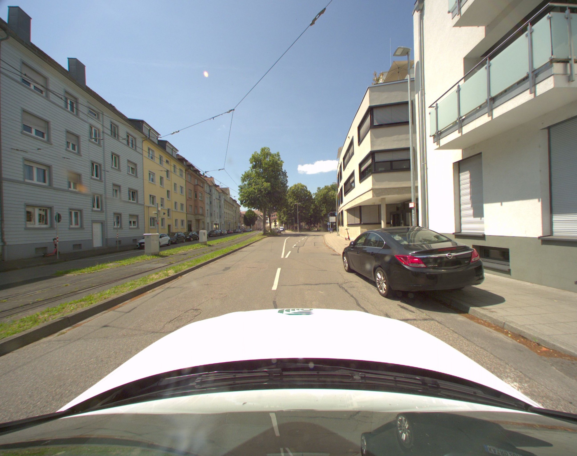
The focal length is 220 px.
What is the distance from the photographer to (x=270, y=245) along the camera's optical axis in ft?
66.1

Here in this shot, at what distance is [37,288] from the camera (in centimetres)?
634

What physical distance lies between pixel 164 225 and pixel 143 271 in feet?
90.2

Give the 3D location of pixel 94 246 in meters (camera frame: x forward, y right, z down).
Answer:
(19.64, -18.00, 1.75)

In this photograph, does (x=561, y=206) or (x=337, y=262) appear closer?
(x=561, y=206)

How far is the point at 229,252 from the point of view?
1441 cm

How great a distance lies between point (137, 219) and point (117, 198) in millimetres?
3710

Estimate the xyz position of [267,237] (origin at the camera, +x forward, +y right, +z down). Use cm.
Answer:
(3728, -435, 182)

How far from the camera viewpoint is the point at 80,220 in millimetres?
17941

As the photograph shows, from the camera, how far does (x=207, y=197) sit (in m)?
56.7

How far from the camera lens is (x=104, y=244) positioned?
20.6m

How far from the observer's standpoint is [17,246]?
43.5ft

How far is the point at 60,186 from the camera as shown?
16.2m

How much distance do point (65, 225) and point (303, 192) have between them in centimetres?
6655

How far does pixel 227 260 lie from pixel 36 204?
47.4ft

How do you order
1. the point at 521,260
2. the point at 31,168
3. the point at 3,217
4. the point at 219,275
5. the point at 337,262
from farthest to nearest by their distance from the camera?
the point at 31,168, the point at 3,217, the point at 337,262, the point at 219,275, the point at 521,260

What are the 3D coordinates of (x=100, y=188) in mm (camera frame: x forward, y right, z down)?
(20217, -17994, -3542)

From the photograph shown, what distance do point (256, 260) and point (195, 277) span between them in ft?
11.7

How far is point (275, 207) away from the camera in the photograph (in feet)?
168

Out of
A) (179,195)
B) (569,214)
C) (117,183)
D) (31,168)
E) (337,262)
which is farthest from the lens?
(179,195)

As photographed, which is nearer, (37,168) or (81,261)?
(81,261)

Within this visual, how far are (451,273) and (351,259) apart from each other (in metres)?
3.03

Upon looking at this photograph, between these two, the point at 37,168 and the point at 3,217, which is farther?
the point at 37,168
